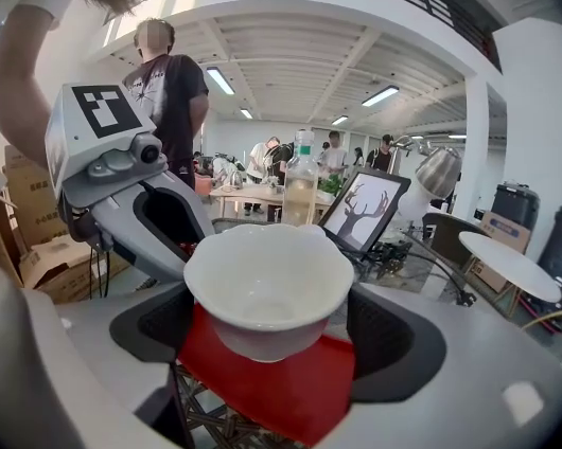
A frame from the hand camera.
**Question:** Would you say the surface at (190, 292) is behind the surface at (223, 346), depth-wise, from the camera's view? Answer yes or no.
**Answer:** no

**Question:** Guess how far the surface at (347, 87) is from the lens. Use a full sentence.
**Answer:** The scene depth at the surface at (347, 87) is 260.4 cm.

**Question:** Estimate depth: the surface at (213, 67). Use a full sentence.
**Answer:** In this image, the depth of the surface at (213, 67) is roughly 175.8 cm.

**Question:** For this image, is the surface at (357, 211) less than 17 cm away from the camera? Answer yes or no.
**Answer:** no

